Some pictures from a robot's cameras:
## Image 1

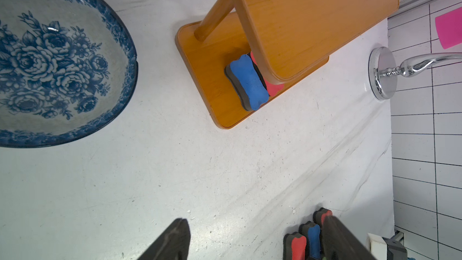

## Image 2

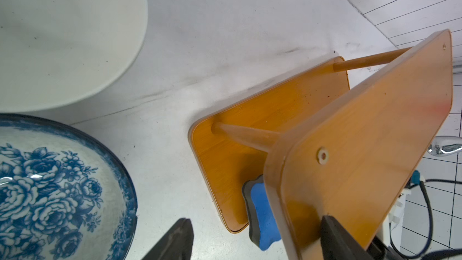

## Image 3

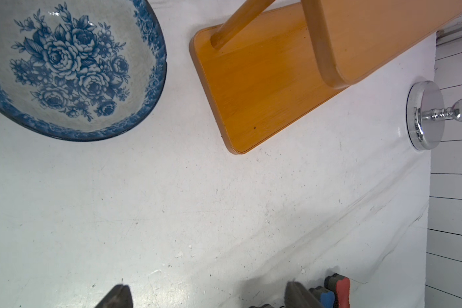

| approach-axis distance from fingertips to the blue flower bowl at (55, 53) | 0.131 m |
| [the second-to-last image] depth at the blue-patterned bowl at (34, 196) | 0.130 m |
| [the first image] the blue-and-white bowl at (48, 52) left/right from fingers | 0.176 m left |
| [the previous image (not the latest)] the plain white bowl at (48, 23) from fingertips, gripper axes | 0.147 m left / 0.084 m up / 0.088 m forward |
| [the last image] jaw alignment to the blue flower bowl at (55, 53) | 0.115 m left / 0.084 m up |
